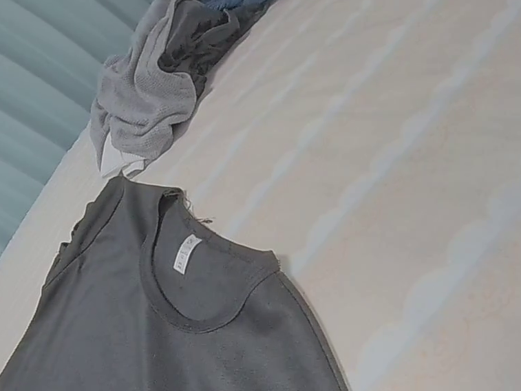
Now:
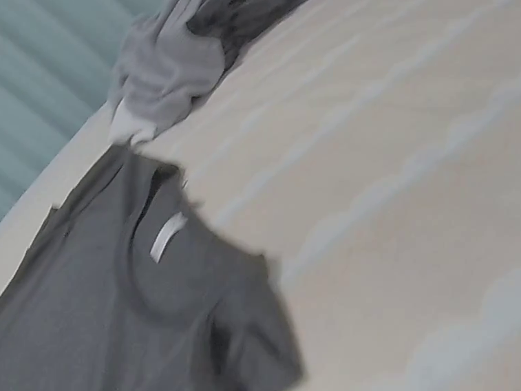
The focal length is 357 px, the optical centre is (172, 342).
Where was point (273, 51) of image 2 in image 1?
[239, 75]
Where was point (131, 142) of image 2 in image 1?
[123, 174]
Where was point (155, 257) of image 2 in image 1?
[181, 272]
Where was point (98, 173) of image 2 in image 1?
[101, 206]
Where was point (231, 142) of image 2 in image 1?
[222, 164]
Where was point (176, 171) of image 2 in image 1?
[179, 194]
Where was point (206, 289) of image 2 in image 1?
[233, 289]
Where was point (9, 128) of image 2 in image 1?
out of view
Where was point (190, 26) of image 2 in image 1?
[162, 62]
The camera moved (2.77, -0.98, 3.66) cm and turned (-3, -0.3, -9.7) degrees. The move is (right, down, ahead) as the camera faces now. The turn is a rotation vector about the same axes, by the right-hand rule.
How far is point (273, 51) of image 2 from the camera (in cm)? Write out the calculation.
In image 1: (239, 75)
Lens distortion: too large to triangulate
Estimated depth ≈ 29.8 cm
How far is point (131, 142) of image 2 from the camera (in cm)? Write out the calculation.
In image 1: (123, 174)
Lens distortion: too large to triangulate
Estimated depth ≈ 42.0 cm
